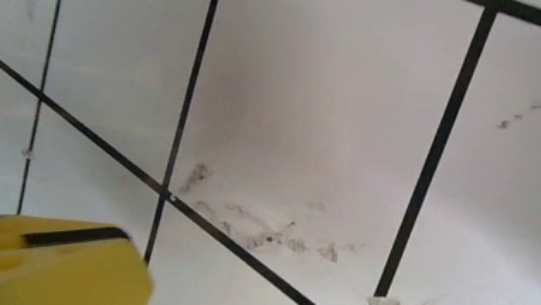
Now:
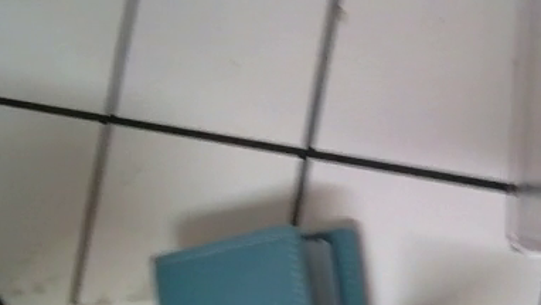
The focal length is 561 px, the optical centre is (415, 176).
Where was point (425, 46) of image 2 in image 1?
out of view
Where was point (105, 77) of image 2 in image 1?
out of view
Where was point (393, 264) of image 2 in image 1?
out of view
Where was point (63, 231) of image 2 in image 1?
[379, 177]
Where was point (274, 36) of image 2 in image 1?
out of view
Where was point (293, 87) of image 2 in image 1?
out of view
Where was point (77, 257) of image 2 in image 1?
[397, 226]
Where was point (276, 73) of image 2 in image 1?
out of view
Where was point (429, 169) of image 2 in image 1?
out of view
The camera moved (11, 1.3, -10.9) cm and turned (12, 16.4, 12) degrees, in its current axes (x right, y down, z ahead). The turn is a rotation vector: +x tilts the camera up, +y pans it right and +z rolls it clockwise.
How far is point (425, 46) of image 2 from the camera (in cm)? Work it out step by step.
Match in image 1: out of view, so can't triangulate
Depth by eye ≈ 21.1 cm
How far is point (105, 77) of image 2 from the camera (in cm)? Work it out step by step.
Match in image 1: out of view, so can't triangulate
Depth by eye ≈ 25.1 cm
